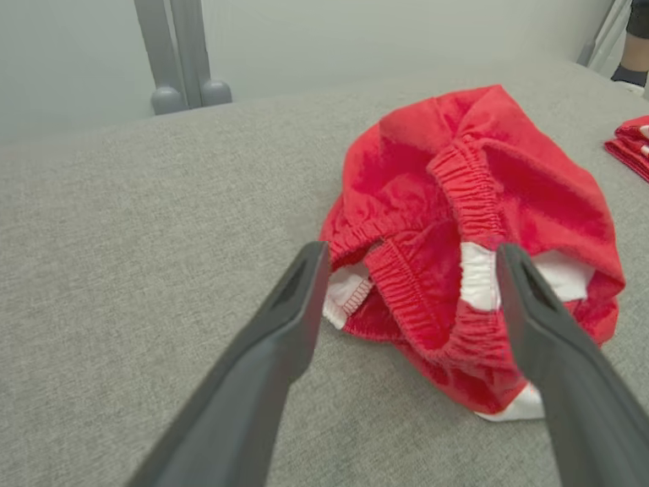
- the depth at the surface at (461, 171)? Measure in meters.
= 0.144
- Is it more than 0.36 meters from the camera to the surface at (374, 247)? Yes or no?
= No.
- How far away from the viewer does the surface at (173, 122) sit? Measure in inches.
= 13.9
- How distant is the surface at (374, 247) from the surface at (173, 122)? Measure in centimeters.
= 23.8
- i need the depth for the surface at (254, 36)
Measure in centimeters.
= 62.3
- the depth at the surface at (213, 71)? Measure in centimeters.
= 63.4
